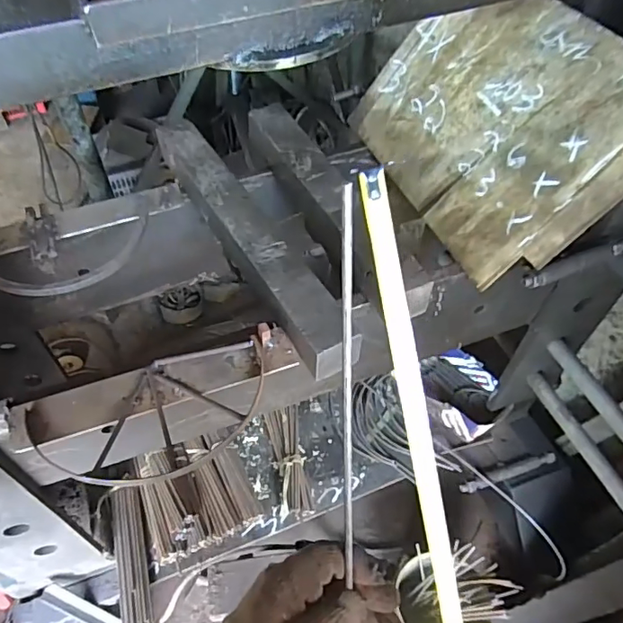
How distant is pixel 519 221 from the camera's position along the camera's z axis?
557 millimetres

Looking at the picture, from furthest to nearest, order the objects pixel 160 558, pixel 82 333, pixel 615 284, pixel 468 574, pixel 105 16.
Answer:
pixel 82 333, pixel 468 574, pixel 160 558, pixel 615 284, pixel 105 16

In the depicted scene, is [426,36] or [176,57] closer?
[176,57]

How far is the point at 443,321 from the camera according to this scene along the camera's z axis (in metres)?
0.668

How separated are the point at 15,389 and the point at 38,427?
0.429m

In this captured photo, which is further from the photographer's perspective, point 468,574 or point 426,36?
point 468,574

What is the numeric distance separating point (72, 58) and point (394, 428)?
893 millimetres

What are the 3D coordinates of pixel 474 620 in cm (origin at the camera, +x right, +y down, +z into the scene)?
(32.7, 62.7, 104.9)

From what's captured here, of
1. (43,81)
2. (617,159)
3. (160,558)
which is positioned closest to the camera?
(43,81)

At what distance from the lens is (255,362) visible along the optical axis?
19.99 inches

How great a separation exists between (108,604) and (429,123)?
1036 millimetres

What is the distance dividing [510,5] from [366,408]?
740 millimetres

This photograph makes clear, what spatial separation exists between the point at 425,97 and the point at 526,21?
0.431 feet

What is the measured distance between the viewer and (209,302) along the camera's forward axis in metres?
1.712

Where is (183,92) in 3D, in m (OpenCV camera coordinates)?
(-0.299, -0.509, 1.201)

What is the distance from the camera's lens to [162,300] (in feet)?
5.416

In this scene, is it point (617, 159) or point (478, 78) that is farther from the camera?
point (478, 78)

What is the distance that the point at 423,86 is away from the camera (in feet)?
2.258

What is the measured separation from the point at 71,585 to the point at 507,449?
0.894 m

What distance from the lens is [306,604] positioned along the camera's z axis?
0.337 m

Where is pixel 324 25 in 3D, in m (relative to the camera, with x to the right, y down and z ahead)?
(0.009, -0.214, 0.396)

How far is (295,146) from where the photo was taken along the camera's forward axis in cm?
66.3

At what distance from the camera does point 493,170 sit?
592mm
